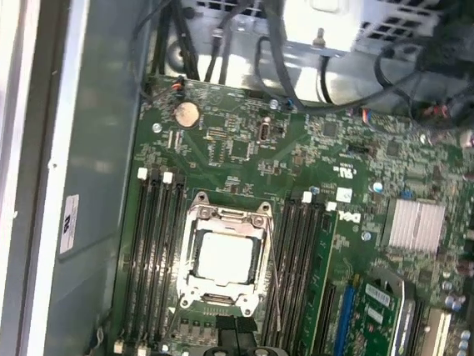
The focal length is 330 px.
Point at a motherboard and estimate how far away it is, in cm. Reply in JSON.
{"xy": [320, 228], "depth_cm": 28.3}
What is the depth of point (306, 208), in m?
0.284
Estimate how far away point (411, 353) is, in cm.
29.8
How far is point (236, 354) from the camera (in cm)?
11.9
